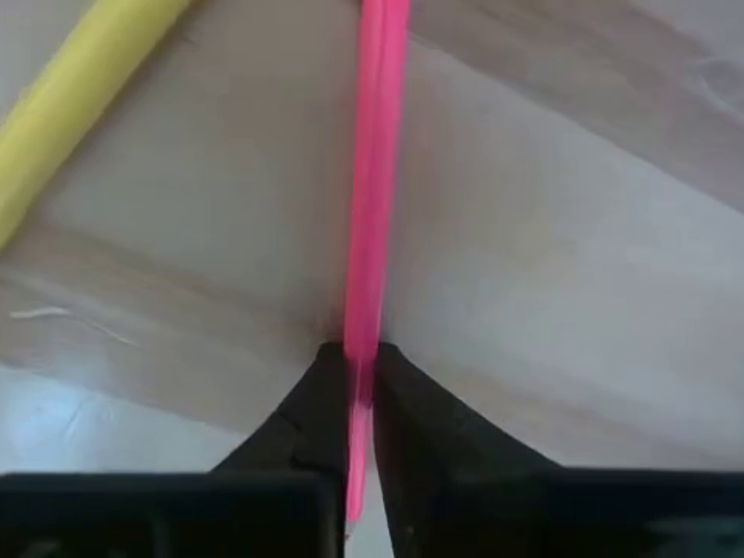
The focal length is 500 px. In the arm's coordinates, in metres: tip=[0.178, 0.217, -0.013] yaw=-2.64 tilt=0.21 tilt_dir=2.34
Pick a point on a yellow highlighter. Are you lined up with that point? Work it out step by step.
Yellow highlighter: at (11, 155)
Spot straight below the gripper: (352, 362)
Gap right in the picture ≈ -0.058 m
Gap up in the picture ≈ 0.049 m
Picture right, in the arm's axes = (cos(yaw), sin(yaw)) = (cos(-2.64), sin(-2.64)) = (-0.877, -0.481)
Picture up, in the arm's axes = (-sin(yaw), cos(yaw)) = (0.481, -0.877)
Move = gap right × picture right + gap up × picture up = -0.058 × (-0.877, -0.481) + 0.049 × (0.481, -0.877) = (0.074, -0.015) m
Target = tip + move = (0.178, 0.217) + (0.074, -0.015) = (0.252, 0.202) m
Distance to move = √(0.074² + (-0.015)²) = 0.076 m
Lined up (within 0.02 m)? 0.076 ≥ 0.02, so no
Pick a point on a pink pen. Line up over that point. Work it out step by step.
Pink pen: at (369, 233)
Spot straight below the gripper: (352, 362)
Gap right in the picture ≈ 0.002 m
Gap up in the picture ≈ 0.032 m
Picture right, in the arm's axes = (cos(yaw), sin(yaw)) = (cos(-2.64), sin(-2.64)) = (-0.877, -0.481)
Picture up, in the arm's axes = (-sin(yaw), cos(yaw)) = (0.481, -0.877)
Move = gap right × picture right + gap up × picture up = 0.002 × (-0.877, -0.481) + 0.032 × (0.481, -0.877) = (0.014, -0.029) m
Target = tip + move = (0.178, 0.217) + (0.014, -0.029) = (0.192, 0.188) m
Distance to move = √(0.014² + (-0.029)²) = 0.032 m
Lined up to begin with (within 0.02 m)? 0.032 ≥ 0.02, so no
